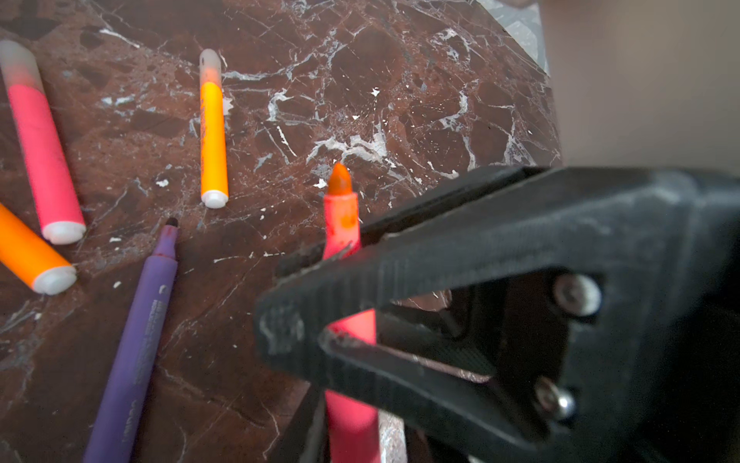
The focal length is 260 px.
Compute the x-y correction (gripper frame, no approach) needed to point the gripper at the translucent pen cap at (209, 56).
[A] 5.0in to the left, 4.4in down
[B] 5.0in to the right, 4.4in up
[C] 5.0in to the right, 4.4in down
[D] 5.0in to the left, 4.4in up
D

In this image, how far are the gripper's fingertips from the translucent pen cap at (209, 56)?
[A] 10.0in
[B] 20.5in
A

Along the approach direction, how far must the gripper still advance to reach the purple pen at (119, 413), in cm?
1.0cm

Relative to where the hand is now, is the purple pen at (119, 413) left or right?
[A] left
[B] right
A

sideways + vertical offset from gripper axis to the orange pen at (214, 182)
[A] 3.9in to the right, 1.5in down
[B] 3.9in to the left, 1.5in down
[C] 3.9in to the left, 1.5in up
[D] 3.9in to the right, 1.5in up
C

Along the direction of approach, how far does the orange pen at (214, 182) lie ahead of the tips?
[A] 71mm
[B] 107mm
B

